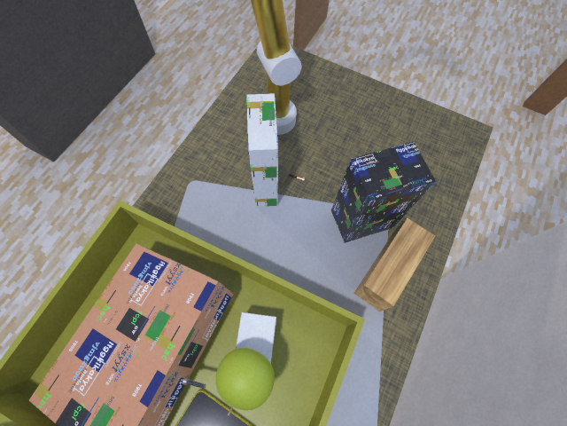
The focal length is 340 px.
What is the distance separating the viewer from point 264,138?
1.431ft

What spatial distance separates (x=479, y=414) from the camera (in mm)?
772

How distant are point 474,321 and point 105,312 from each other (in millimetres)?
982

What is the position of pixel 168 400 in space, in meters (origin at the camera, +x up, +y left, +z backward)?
(-0.235, 0.144, -0.421)

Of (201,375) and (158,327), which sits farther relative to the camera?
(201,375)

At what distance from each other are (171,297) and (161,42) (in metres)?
1.959

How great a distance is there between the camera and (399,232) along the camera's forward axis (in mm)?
508

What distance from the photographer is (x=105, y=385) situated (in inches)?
16.05

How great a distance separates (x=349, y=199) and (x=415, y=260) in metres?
0.132

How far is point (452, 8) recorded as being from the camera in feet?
6.977

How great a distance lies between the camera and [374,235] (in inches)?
22.77

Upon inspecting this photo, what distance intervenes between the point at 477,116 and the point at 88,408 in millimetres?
2031

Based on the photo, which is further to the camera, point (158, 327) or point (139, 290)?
point (139, 290)

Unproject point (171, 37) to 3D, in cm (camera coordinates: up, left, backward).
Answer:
(103.0, 65.9, -197.6)

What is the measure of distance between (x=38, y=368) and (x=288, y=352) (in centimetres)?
36.2

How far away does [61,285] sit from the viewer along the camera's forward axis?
0.461 metres

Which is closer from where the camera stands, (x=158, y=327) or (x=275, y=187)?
(x=158, y=327)

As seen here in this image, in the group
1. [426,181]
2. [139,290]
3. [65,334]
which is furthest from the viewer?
[65,334]

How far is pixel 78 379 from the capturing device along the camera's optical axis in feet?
1.374

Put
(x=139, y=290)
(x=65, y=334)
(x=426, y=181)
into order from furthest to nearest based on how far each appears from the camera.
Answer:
(x=65, y=334), (x=139, y=290), (x=426, y=181)

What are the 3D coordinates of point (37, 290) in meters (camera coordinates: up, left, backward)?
(-0.323, 1.024, -1.398)

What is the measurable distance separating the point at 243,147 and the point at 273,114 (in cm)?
20.2

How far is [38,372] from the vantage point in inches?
19.03
